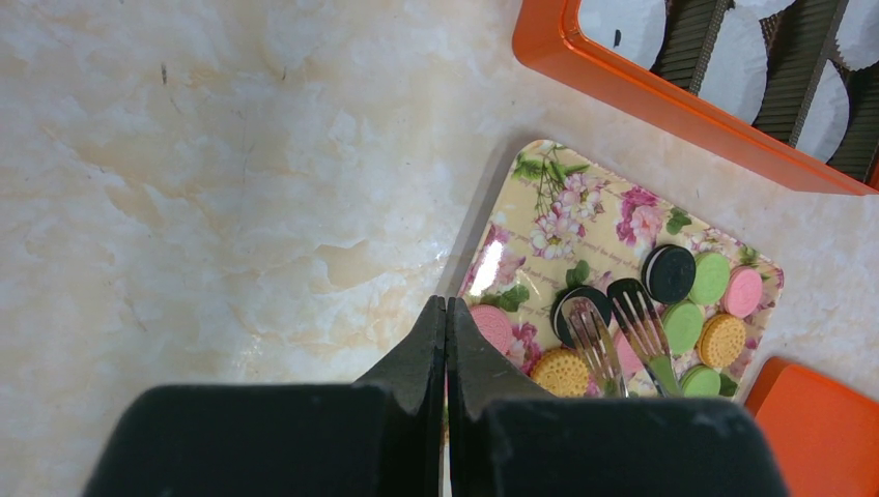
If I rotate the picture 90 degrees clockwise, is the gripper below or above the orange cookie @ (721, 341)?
above
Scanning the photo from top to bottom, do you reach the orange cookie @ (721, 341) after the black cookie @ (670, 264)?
yes
